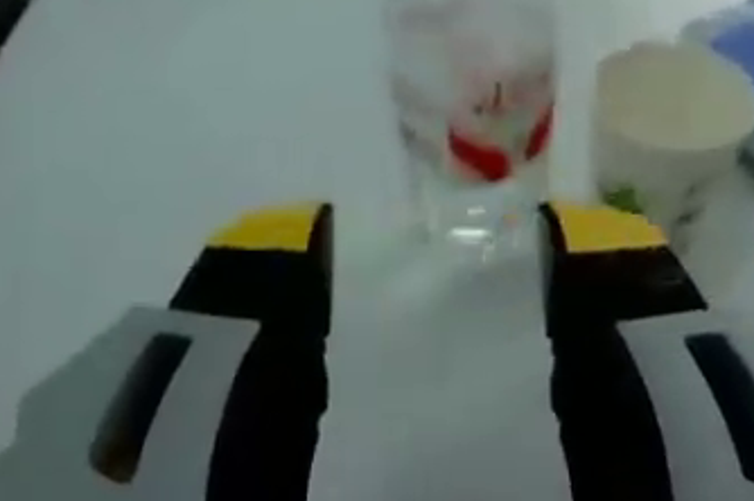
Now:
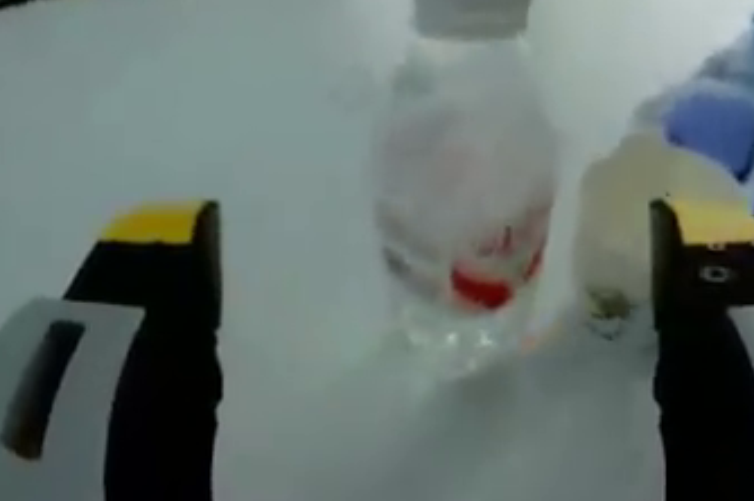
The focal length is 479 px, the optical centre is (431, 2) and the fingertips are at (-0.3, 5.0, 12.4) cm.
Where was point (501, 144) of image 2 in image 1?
[495, 4]
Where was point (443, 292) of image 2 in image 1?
[444, 157]
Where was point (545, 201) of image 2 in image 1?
[544, 70]
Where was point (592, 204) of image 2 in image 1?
[609, 99]
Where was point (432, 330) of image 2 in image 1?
[442, 210]
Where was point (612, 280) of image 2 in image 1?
[626, 175]
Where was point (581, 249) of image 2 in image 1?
[598, 145]
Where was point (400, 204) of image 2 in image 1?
[410, 71]
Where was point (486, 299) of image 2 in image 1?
[486, 168]
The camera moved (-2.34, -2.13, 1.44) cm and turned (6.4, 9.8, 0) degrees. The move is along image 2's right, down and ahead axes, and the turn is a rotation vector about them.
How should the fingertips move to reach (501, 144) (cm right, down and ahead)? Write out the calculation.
Same point in image 1: (495, 4)
Lens distortion: small
Without the rotation = (495, 4) rotated by (-6.4, -9.8, 0) degrees = (413, 58)
Shift in x = 413 - 501 = -88 px
Pixels from centre = 413 - 431 = -18 px
Depth = (focal length * move right - pixels from centre * move ahead) / shift = (479 * (-2.34) - (-18) * 1.44) / (-88) = (-1120.86 - (-25.92)) / (-88) = -1094.94 / (-88) = 12.4 cm
Right of the camera ≈ 1.9 cm
Down from the camera ≈ 3.8 cm
From the fingertips = (right, down, depth) - fingertips = (1.9, 3.8, 12.4) - (-0.3, 5.0, 12.4) = (2.2, -1.2, 0.0) cm
Is that point where the fingertips would close? maybe
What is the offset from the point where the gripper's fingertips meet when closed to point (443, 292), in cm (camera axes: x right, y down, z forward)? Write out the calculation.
Same point in image 1: (444, 157)
Lens distortion: large, but it has little effect on this depth
Without the rotation = (444, 157) rotated by (-6.4, -9.8, 0) degrees = (360, 221)
Shift in x = 360 - 443 = -83 px
Pixels from centre = 360 - 431 = -71 px
Depth = (focal length * move right - pixels from centre * move ahead) / shift = (479 * (-2.34) - (-71) * 1.44) / (-83) = (-1120.86 - (-102.24)) / (-83) = -1018.62 / (-83) = 12.3 cm
Right of the camera ≈ 0.4 cm
Down from the camera ≈ 8.6 cm
From the fingertips = (right, down, depth) - fingertips = (0.4, 8.6, 12.3) - (-0.3, 5.0, 12.4) = (0.7, 3.6, -0.1) cm
Is that point where the fingertips would close? no
